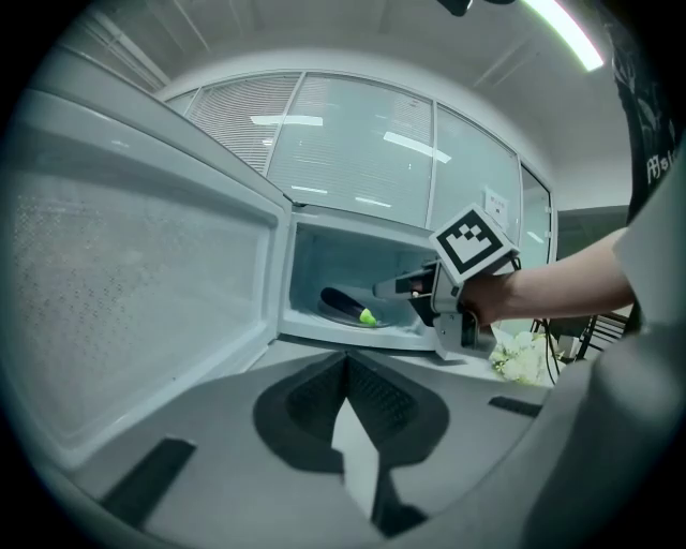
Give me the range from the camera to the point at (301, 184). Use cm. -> I'd say 88.6 centimetres.
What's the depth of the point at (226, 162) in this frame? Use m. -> Approximately 0.100 metres.
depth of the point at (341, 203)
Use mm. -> Around 915 millimetres.
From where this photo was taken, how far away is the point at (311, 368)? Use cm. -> Roughly 8.0 centimetres from the viewpoint.
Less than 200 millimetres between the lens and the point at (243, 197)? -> yep
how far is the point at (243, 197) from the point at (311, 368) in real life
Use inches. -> ~6.2 inches
